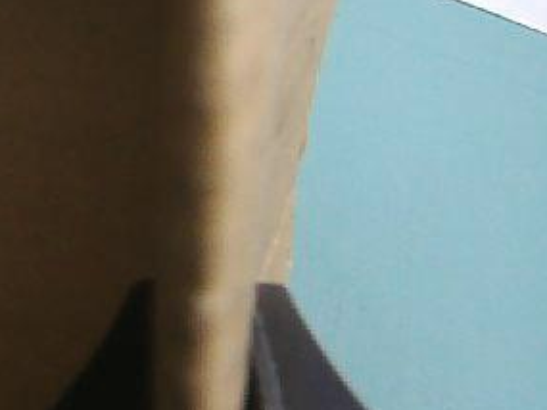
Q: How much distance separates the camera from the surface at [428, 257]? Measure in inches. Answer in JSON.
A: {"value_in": 22.7}
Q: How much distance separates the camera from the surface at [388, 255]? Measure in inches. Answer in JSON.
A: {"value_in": 22.2}
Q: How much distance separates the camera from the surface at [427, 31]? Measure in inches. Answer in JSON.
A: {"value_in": 25.6}
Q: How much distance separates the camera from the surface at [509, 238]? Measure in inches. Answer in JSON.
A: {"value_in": 23.8}
